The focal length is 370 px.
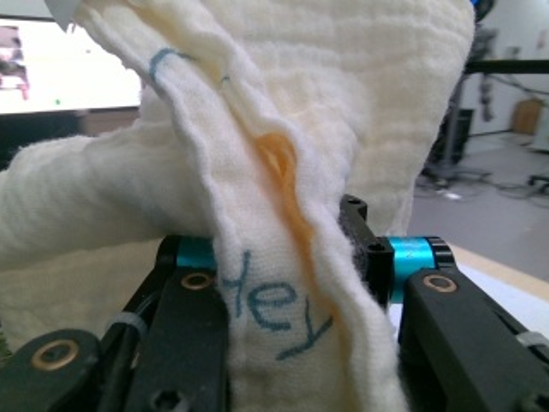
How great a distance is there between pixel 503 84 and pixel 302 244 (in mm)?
5346

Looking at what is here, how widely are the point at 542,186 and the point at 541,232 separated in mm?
1138

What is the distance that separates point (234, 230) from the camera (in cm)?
7.2

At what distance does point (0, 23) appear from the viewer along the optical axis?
151.8 centimetres

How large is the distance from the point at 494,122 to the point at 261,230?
17.402 ft

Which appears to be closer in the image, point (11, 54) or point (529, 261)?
point (11, 54)

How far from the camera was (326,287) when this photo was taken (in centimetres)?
7.2

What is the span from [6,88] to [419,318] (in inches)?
79.17

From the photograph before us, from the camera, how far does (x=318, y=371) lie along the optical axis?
2.86 inches

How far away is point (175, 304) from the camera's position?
67mm

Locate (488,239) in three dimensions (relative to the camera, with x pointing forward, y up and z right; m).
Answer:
(2.319, -0.205, 1.303)

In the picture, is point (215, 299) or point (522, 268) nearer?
point (215, 299)

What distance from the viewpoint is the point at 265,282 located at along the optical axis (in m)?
0.07

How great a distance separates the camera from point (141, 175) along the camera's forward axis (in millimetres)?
87

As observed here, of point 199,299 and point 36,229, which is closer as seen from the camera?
point 199,299

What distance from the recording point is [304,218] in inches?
2.99

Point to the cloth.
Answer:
(282, 172)

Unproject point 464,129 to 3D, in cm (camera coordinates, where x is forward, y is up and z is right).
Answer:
(390.1, 78.7, 194.8)
